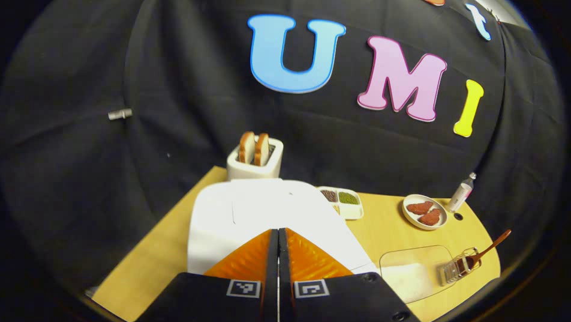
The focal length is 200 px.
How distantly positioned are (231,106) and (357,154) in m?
0.50

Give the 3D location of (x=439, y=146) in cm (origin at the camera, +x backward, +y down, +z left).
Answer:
(-61.3, -4.5, -65.1)

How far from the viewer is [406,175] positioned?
681 mm

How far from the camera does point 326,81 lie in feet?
1.88

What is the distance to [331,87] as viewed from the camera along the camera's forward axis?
580 millimetres

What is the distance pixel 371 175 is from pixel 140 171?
966 millimetres

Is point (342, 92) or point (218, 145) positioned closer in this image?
point (342, 92)

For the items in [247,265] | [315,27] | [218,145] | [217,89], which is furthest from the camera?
[218,145]

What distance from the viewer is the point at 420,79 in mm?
504

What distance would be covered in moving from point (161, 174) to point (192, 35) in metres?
0.66

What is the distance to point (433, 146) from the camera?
0.62 metres

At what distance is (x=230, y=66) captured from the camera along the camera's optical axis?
1.866ft

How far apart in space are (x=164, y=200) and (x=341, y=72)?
95.2 cm

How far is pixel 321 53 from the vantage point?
0.53 m

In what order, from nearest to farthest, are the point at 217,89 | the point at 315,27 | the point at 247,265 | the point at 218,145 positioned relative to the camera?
the point at 247,265 < the point at 315,27 < the point at 217,89 < the point at 218,145

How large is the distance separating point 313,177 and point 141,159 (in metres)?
0.72

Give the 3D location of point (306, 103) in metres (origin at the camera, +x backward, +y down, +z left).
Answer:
(-0.611, -0.218, -0.073)

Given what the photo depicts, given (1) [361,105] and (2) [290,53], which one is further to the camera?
(1) [361,105]

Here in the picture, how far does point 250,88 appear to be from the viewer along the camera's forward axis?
603 mm

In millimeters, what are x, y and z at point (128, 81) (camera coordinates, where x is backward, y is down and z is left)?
(-489, -330, 604)

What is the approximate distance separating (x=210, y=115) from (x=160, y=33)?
0.45 meters

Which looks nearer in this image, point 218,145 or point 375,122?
point 375,122

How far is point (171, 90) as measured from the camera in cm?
58.0
